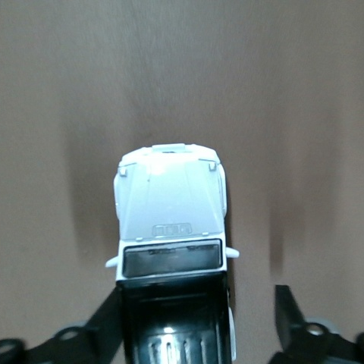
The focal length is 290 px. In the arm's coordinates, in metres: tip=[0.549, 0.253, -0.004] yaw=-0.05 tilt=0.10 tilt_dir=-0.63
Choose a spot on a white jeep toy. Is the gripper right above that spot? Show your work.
White jeep toy: pixel (171, 220)
Going straight down, the gripper lands at: (202, 296)
Error right in the picture: about -0.014 m
Error up in the picture: about 0.050 m
Picture right, in the arm's axes = (cos(yaw), sin(yaw)) = (cos(-0.05), sin(-0.05)) = (0.999, -0.050)
Picture up, in the arm's axes = (-sin(yaw), cos(yaw)) = (0.050, 0.999)
Move = error right * picture right + error up * picture up = -0.014 * (0.999, -0.050) + 0.050 * (0.050, 0.999) = (-0.011, 0.051) m
New position = tip + move = (0.549, 0.253) + (-0.011, 0.051) = (0.538, 0.304) m
Length of the move = sqrt((-0.011)^2 + 0.051^2) = 0.052 m
Lined up (within 0.02 m)? 0.052 >= 0.02, so no
